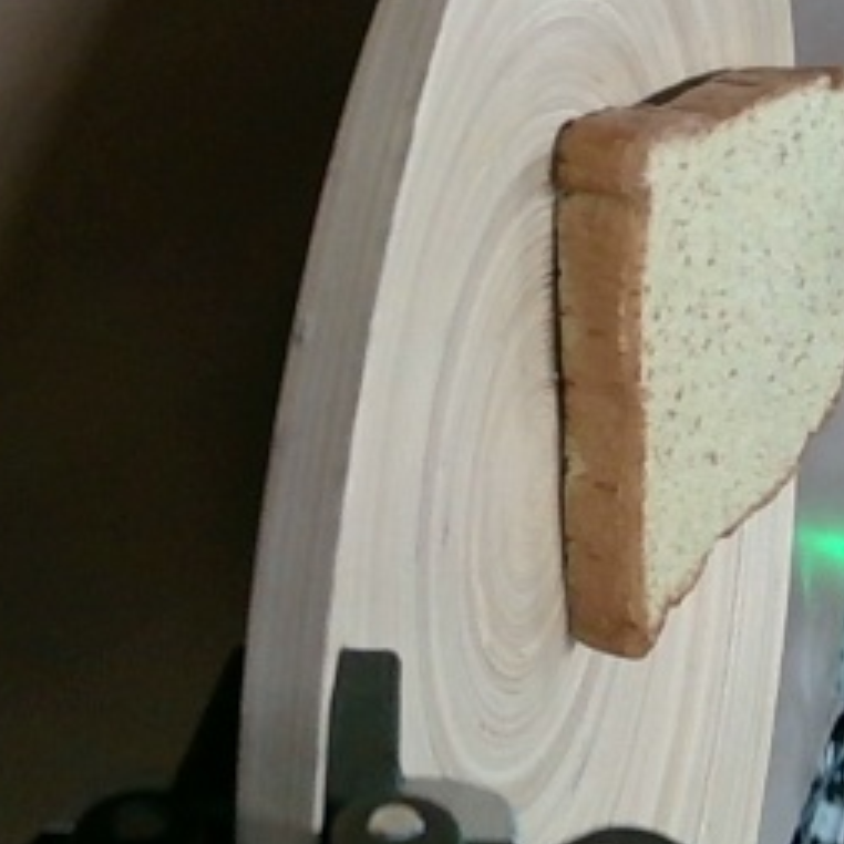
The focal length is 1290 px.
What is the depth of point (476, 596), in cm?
21.3
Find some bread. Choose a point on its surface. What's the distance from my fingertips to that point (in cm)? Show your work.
Where the fingertips would meet: pixel (305, 723), depth: about 16.4 cm
Bread: pixel (712, 207), depth: about 24.7 cm
Ahead = object depth - fingertip depth = 24.7 - 16.4 = 8.3 cm
Right of the fingertips: about 7.3 cm
Down from the fingertips: about -6.8 cm
Distance = sqrt(ahead^2 + right^2 + down^2) = sqrt(8.3^2 + 7.3^2 + (-6.8)^2) = 13.0 cm
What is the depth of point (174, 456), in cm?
19.0
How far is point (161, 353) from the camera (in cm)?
18.2
